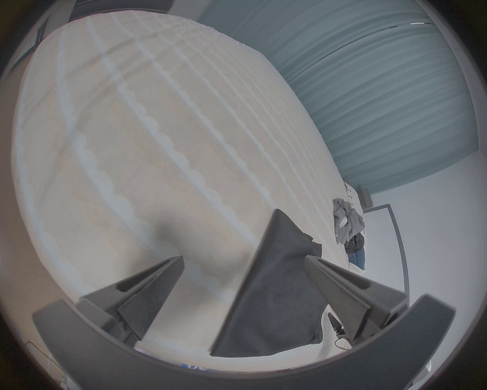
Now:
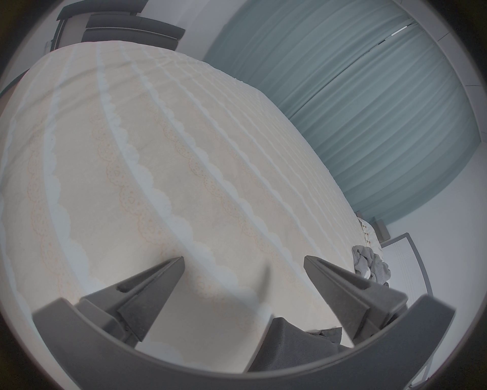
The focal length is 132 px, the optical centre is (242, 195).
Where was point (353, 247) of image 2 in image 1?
[334, 200]
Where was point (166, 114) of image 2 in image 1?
[205, 82]
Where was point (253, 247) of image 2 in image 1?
[265, 168]
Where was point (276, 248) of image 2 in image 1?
[278, 173]
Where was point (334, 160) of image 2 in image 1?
[328, 126]
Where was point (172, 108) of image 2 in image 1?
[206, 77]
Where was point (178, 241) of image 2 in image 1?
[232, 157]
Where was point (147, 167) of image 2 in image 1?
[208, 117]
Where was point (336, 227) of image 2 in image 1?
[320, 179]
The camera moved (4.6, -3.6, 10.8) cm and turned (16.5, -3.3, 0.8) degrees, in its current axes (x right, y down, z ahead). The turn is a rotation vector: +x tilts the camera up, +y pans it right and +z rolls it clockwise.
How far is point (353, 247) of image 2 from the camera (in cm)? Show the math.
In image 1: (334, 200)
Lens distortion: too large to triangulate
Estimated depth ~ 40.7 cm
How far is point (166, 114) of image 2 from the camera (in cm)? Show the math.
In image 1: (205, 82)
Lens distortion: too large to triangulate
Estimated depth ~ 15.0 cm
